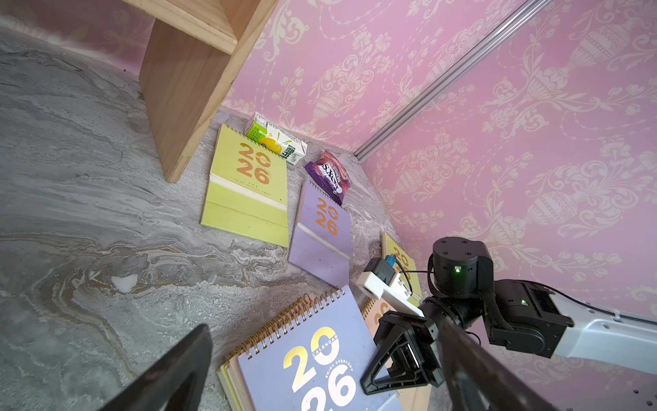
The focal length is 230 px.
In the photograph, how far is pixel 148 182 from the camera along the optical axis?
30.7 cm

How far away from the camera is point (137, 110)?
351mm

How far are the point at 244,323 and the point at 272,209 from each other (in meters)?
0.190

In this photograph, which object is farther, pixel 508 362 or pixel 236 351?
pixel 508 362

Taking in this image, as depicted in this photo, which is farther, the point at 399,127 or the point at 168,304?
the point at 399,127

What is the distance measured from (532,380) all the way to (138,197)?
0.999 m

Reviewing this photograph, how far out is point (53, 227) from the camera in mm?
222

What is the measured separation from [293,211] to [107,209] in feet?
0.932

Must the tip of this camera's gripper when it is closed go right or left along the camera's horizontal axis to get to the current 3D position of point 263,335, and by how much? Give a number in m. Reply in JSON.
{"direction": "left", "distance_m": 0.072}

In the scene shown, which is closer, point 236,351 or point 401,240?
point 236,351

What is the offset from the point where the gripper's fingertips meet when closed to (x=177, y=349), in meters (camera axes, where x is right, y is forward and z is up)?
(-0.050, -0.018, 0.004)

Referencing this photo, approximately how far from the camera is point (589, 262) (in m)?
0.578

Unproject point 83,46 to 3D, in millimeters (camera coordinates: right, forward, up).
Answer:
(-363, 343, 219)

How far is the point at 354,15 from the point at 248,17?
37.2cm

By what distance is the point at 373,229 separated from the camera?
69.4 centimetres

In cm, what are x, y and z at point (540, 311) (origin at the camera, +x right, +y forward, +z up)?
(26.5, 28.4, -12.7)

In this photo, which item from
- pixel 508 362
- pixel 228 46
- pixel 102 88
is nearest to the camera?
pixel 228 46

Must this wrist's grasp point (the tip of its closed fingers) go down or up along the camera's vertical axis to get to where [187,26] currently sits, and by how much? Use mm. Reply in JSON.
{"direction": "up", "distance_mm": 182}

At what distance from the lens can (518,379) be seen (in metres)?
0.064

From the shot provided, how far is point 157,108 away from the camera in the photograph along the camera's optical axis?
13.13 inches

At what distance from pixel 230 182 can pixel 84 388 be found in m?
0.266

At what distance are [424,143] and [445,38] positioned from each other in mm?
298

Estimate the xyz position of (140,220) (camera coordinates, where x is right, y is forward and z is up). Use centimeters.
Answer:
(-22.4, 27.8, -2.1)

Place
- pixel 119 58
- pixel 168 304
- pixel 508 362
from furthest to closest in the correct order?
pixel 508 362, pixel 119 58, pixel 168 304

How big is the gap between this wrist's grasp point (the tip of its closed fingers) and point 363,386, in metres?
0.238

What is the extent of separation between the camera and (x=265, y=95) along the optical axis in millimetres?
549

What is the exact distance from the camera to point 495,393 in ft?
0.210
